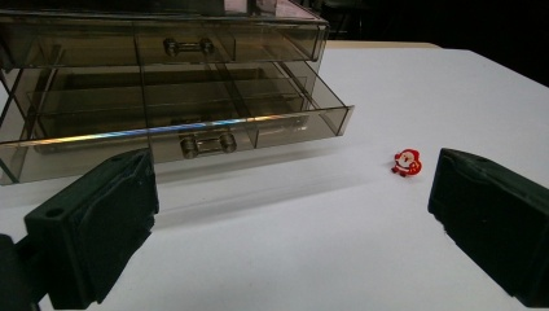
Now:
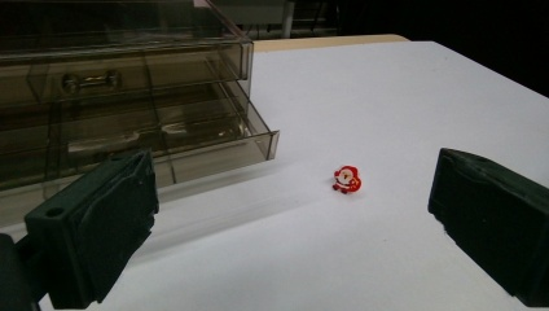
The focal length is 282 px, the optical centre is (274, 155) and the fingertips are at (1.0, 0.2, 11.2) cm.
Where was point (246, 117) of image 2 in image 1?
[310, 96]
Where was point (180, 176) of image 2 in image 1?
[261, 142]
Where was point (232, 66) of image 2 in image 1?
[306, 47]
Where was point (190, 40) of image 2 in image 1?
[273, 18]
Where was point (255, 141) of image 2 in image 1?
[326, 116]
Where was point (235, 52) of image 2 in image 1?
[310, 33]
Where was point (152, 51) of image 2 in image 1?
[235, 23]
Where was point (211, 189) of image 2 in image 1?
[277, 163]
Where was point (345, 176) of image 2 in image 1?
[406, 159]
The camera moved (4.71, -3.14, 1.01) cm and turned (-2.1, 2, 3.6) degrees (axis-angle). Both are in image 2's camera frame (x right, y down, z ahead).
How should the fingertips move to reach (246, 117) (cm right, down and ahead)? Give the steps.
In image 1: (310, 96)
Lens distortion: small
Without the rotation = (310, 96) rotated by (2.1, -2, -3.6) degrees = (296, 84)
Parallax in x = 296 - 246 = 50 px
Pixels from centre = 296 - 274 = 22 px
Depth = (focal length · move right - pixels from centre · move ahead) / parallax = (282 · 4.71 - 22 · 1.01) / 50 = (1328.22 - 22.22) / 50 = 1306 / 50 = 26.1 cm
Right of the camera = (x - centre x) · depth / focal length = (246 - 274) · 26.1 / 282 = -2.6 cm
Down from the camera = (y - centre y) · depth / focal length = (117 - 155) · 26.1 / 282 = -3.5 cm
Offset = (right, down, depth) - fingertips = (-2.6, -3.5, 26.1) - (1.0, 0.2, 11.2) = (-3.6, -3.7, 14.9) cm
If I closed now, would that point be between the fingertips? no
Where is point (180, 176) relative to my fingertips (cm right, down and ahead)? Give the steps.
In image 1: (261, 142)
Lens distortion: small
Without the rotation = (261, 142) rotated by (2.1, -2, -3.6) degrees = (250, 133)
Parallax in x = 250 - 180 = 70 px
Pixels from centre = 250 - 274 = -24 px
Depth = (focal length · move right - pixels from centre · move ahead) / parallax = (282 · 4.71 - (-24) · 1.01) / 70 = (1328.22 - (-24.24)) / 70 = 1352.46 / 70 = 19.3 cm
Right of the camera = (x - centre x) · depth / focal length = (180 - 274) · 19.3 / 282 = -6.4 cm
Down from the camera = (y - centre y) · depth / focal length = (176 - 155) · 19.3 / 282 = 1.4 cm
Offset = (right, down, depth) - fingertips = (-6.4, 1.4, 19.3) - (1.0, 0.2, 11.2) = (-7.4, 1.2, 8.1) cm
If I closed now, would that point be between the fingertips? no
